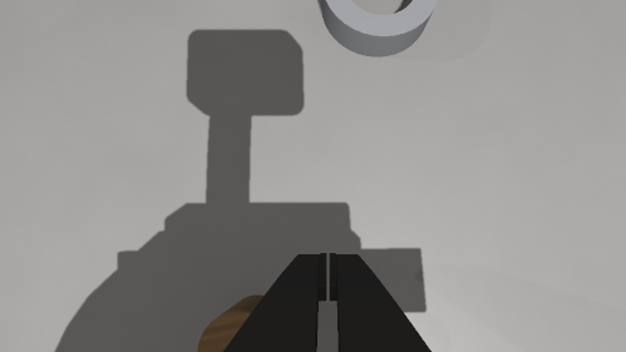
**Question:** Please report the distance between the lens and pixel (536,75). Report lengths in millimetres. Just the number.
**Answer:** 182

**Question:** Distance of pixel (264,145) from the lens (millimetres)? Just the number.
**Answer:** 177

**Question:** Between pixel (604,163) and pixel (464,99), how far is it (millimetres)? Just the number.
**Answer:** 69

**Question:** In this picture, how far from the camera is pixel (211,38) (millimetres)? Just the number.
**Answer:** 186

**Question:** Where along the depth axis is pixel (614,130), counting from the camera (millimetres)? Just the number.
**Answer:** 177

